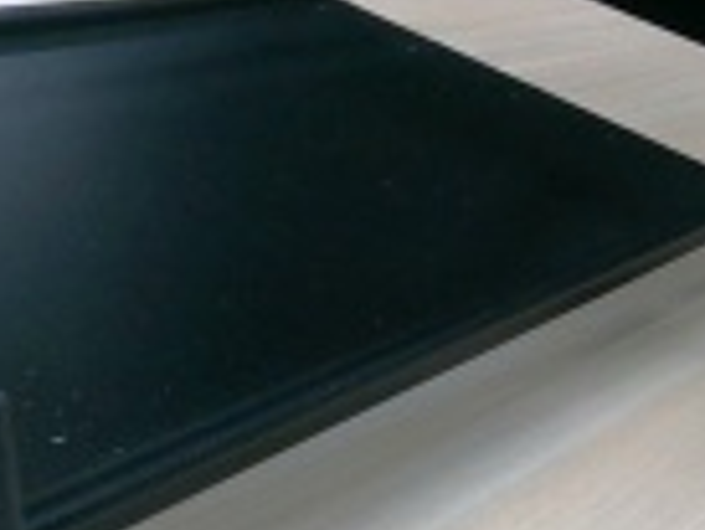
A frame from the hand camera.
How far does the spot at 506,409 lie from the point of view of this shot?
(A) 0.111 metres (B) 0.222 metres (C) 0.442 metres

B

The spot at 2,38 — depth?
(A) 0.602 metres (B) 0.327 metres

B

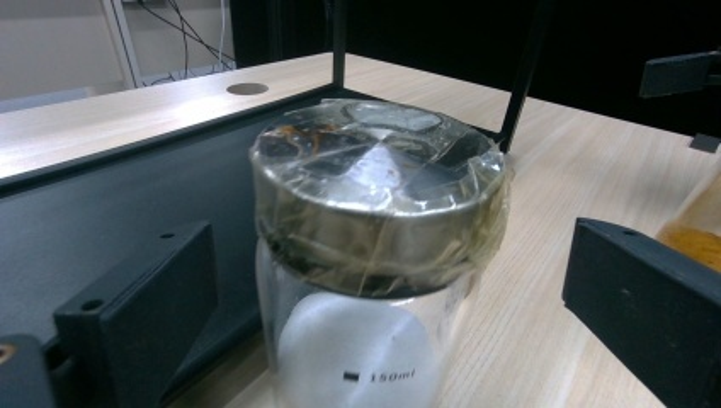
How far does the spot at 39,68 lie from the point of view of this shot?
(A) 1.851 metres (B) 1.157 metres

B

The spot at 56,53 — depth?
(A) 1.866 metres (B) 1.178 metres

B

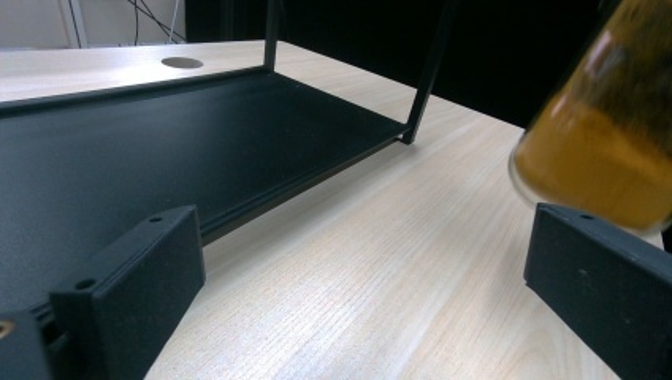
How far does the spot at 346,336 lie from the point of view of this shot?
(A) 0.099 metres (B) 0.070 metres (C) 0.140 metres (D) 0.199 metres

C

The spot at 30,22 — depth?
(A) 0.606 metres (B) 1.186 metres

B

